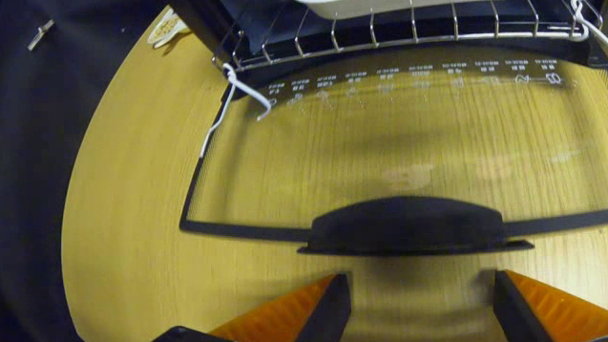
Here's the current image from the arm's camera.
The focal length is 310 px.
[request] in the picture how much farther away pixel (x=442, y=105) is than pixel (x=580, y=325)
[reply] about 11.1 centimetres
[request] How far is pixel (x=442, y=105) to pixel (x=580, y=325)?
[reply] about 15.8 centimetres
[request] which is nearer, pixel (x=283, y=131) or pixel (x=373, y=288)
[reply] pixel (x=373, y=288)
[request] Could you estimate how much farther pixel (x=172, y=169) is from the camera than pixel (x=342, y=117)?
[reply] about 6.1 centimetres
[request] Camera distance of pixel (x=168, y=96)?
[reply] about 32.2 centimetres
[request] For the log: distance between pixel (x=373, y=288) and pixel (x=342, y=117)?
[reply] about 12.1 centimetres
